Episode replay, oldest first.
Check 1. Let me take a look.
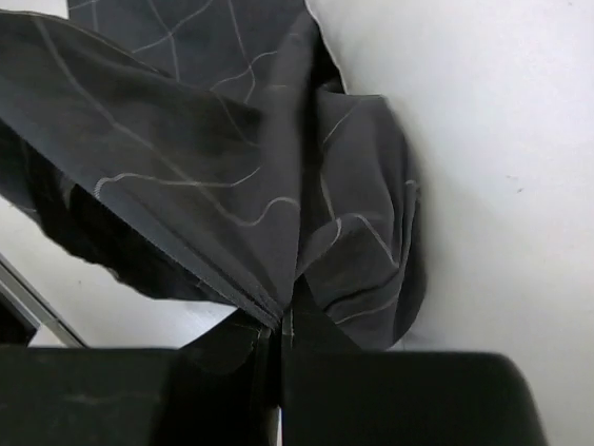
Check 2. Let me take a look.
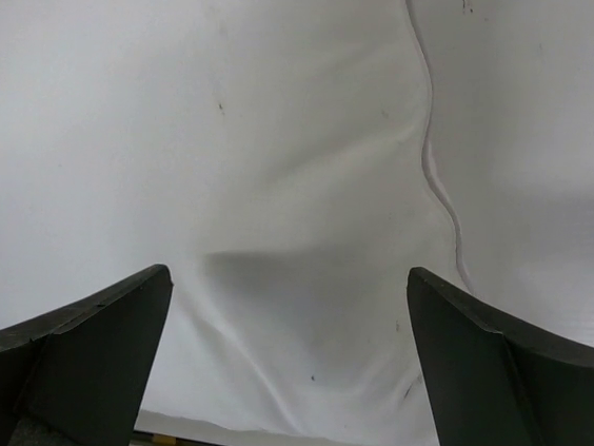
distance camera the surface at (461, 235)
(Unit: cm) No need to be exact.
27 centimeters

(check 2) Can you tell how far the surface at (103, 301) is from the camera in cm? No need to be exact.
11 centimeters

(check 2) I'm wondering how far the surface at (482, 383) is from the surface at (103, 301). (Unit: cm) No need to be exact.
9 centimeters

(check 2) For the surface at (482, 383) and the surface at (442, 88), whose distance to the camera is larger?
the surface at (442, 88)

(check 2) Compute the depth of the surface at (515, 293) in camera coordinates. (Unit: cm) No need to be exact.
26 centimeters

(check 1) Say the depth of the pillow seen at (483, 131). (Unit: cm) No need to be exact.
19 centimeters

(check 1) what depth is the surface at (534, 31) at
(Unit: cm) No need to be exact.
18 centimeters

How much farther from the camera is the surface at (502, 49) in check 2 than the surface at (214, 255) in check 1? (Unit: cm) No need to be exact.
13 centimeters

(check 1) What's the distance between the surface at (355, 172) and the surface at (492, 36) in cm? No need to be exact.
9 centimeters

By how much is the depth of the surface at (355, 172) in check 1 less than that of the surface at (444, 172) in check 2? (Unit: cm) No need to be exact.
8 centimeters

